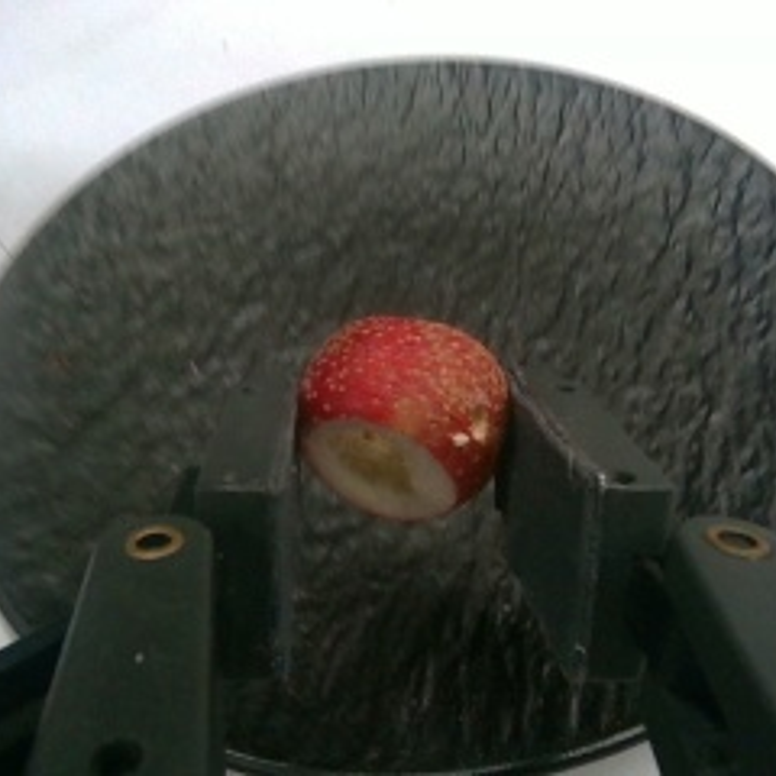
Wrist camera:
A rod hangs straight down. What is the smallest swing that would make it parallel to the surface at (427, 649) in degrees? 71
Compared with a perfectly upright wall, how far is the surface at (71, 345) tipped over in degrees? 73
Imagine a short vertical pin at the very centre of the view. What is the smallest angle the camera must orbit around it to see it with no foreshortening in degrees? 53
